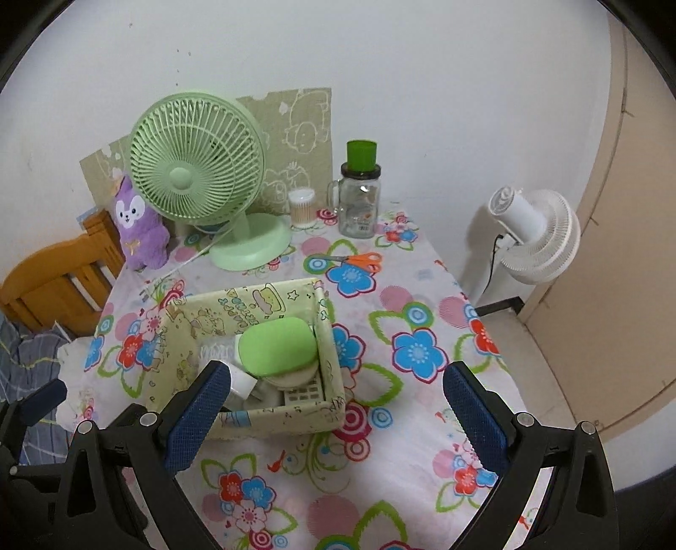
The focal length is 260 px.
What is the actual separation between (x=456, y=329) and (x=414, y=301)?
80mm

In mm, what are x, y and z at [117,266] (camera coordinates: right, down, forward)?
(-572, -60, 499)

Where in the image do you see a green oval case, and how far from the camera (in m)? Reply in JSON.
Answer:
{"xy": [276, 347], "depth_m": 0.290}

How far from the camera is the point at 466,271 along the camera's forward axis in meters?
0.896

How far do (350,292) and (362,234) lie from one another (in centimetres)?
14.1

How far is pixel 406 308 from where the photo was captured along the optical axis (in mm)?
387

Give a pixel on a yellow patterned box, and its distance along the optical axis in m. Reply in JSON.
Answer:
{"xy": [177, 360], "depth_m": 0.260}

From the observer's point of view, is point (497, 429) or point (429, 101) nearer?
point (497, 429)

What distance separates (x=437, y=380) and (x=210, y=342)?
307 millimetres

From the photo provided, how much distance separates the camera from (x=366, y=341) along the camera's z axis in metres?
0.350

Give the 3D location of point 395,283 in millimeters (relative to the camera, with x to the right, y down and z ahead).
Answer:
(97, -10, 422)

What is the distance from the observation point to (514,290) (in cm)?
115.6

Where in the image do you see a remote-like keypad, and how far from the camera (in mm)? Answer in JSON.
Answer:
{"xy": [303, 395], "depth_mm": 272}

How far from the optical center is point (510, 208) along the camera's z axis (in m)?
0.504

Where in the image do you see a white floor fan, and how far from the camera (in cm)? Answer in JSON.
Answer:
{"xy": [533, 236], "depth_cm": 53.2}

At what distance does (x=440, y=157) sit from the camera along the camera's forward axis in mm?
552

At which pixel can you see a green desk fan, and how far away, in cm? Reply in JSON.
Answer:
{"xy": [199, 169], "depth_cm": 26.6}

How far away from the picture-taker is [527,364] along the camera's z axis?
3.391 ft

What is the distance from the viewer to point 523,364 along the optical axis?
1.037 metres

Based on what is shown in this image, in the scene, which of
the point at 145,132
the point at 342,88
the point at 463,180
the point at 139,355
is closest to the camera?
the point at 145,132

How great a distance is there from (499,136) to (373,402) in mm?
718

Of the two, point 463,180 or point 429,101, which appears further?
point 463,180
